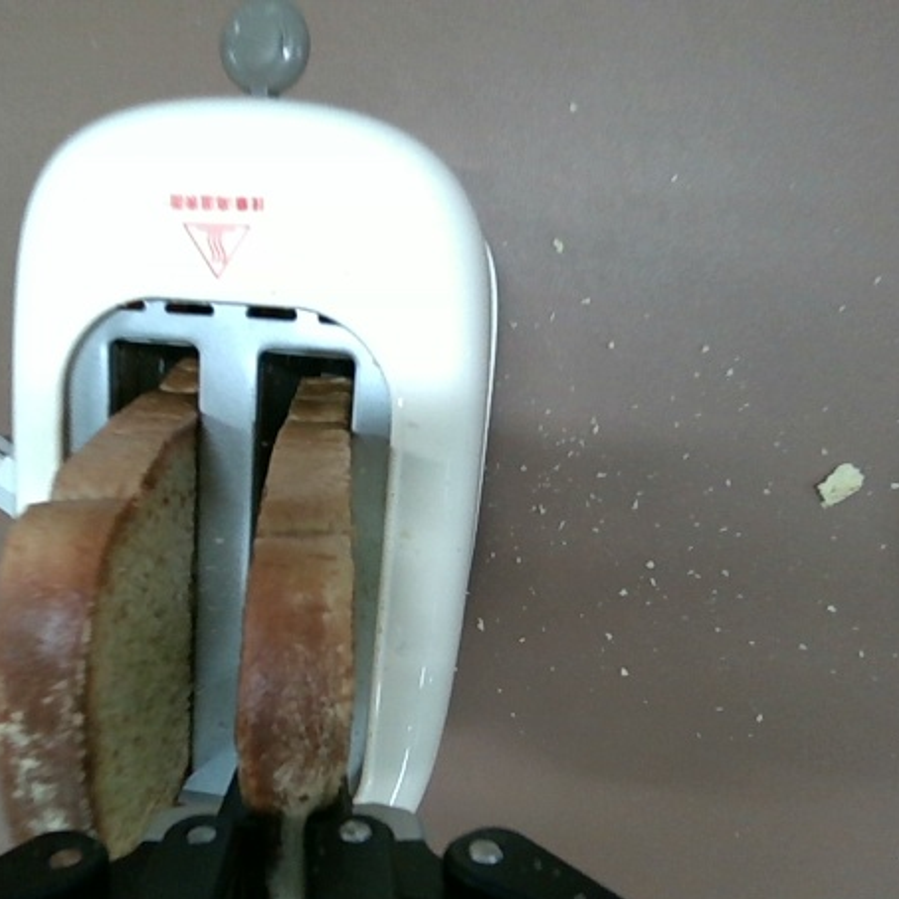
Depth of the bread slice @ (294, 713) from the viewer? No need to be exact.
roughly 0.12 meters
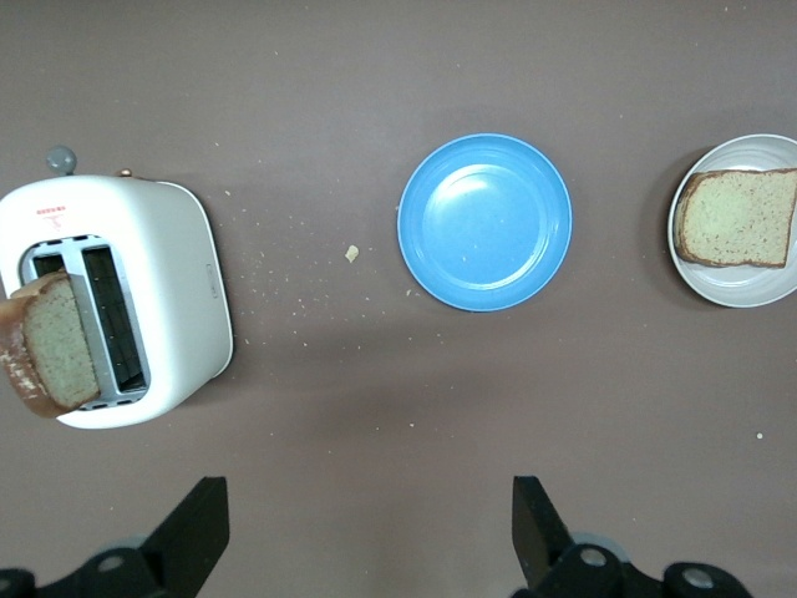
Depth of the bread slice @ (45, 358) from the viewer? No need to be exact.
roughly 0.36 meters
